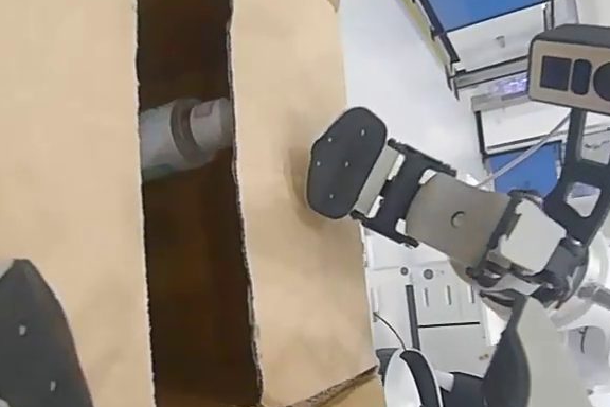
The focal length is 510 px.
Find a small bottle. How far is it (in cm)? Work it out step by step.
Position in the image: (182, 133)
Endpoints: (175, 99), (195, 168)
Span in the image = sqrt((195 - 175)**2 + (168 - 99)**2) = 72 px
Actual span ~ 3.9 cm
Distance = focal length * actual span / span in the image = 510 * 3.9 / 72 = 27.6 cm
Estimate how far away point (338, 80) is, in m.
0.32
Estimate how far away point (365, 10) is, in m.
3.14
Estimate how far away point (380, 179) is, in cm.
27.1
